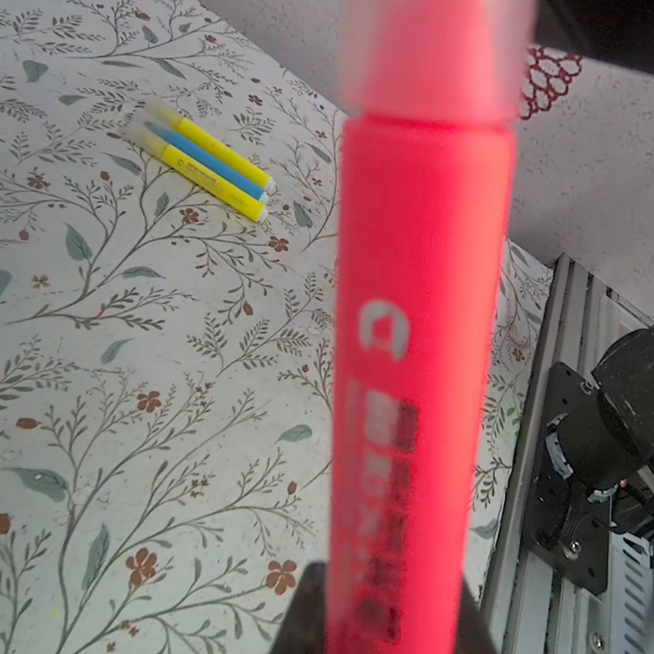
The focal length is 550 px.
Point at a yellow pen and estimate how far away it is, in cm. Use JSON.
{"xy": [200, 132], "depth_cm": 49.9}
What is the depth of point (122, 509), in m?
0.291
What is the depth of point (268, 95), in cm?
62.7
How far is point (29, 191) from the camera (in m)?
0.389
